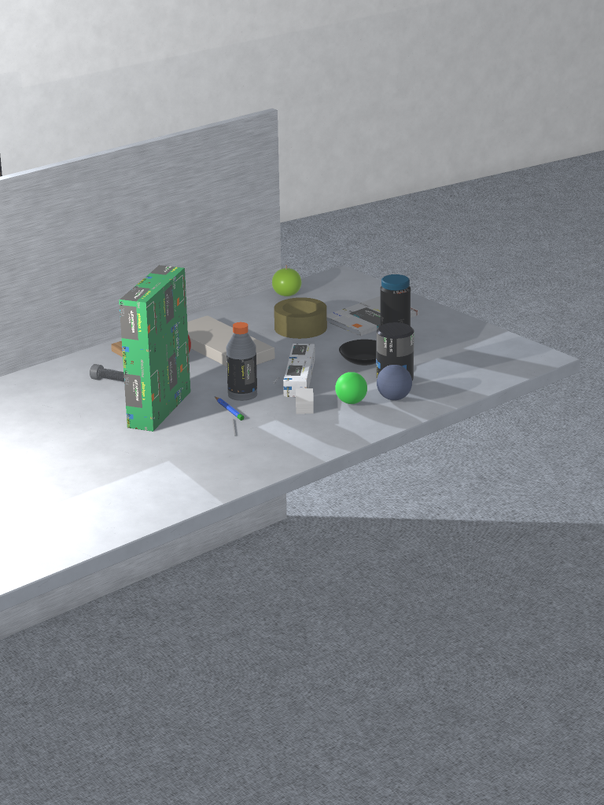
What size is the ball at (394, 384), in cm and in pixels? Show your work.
Real size ≈ 6.7 cm
Opposite edges: (394, 365), (394, 399)
Size in pixels = 399 - 365 = 34 px
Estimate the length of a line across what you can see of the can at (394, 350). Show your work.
Real size ≈ 7.3 cm
Opposite edges: (376, 350), (413, 351)
Size in pixels = √((413 - 376)² + (351 - 350)²) = 37 px
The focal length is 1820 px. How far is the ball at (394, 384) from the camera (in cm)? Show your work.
Distance from the camera = focal length · real size / size in pixels = 1820 · 6.7 / 34 = 358.6 cm
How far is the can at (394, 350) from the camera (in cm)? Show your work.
Distance from the camera = focal length · real size / size in pixels = 1820 · 7.3 / 37 = 359.1 cm
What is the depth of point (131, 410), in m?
3.433
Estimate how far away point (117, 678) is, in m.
4.064
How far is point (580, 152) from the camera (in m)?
7.432
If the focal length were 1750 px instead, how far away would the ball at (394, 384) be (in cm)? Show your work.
Distance from the camera = focal length · real size / size in pixels = 1750 · 6.7 / 34 = 344.9 cm
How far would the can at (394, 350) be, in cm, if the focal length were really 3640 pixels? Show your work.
Distance from the camera = focal length · real size / size in pixels = 3640 · 7.3 / 37 = 718.2 cm
